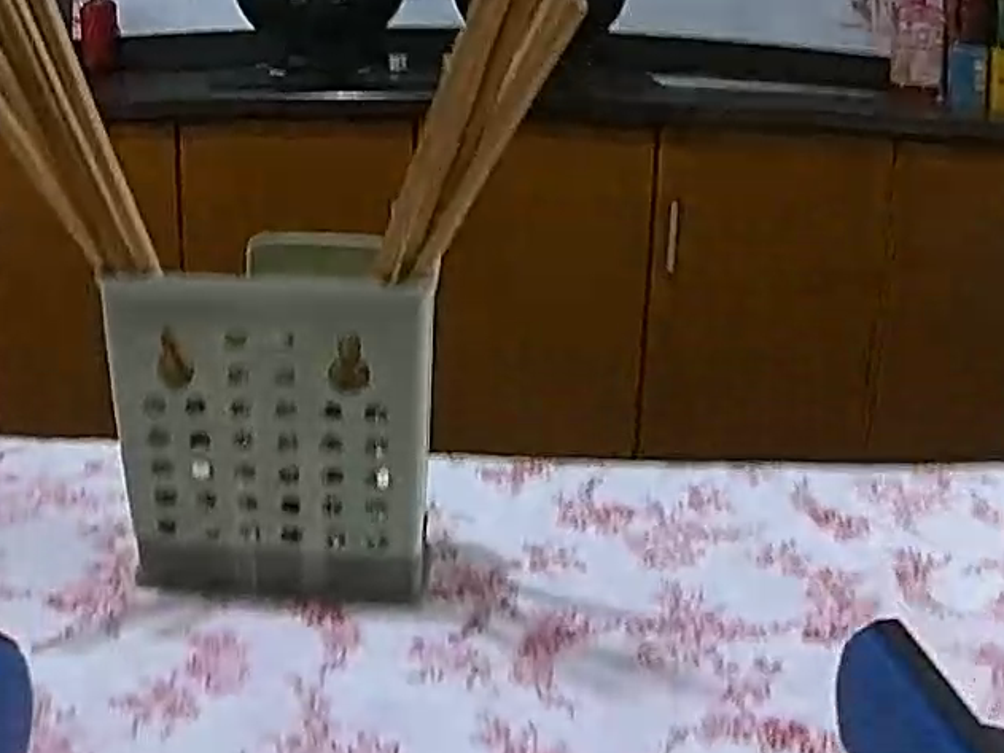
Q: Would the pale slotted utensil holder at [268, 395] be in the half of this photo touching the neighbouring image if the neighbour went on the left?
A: Yes.
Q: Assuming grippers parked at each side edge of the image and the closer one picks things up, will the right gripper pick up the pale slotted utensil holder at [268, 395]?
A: No.
